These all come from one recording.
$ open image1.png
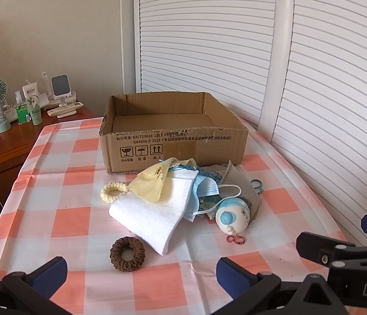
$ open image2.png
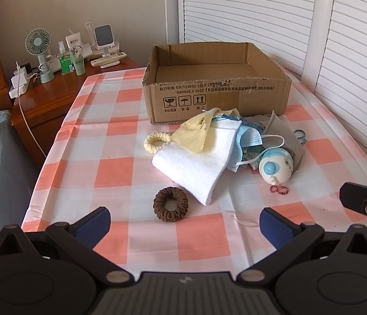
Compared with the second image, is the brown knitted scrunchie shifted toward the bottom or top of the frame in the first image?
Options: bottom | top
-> bottom
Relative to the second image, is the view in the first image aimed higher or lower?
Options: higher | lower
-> higher
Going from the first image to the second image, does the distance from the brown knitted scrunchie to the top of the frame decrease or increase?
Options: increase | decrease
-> decrease
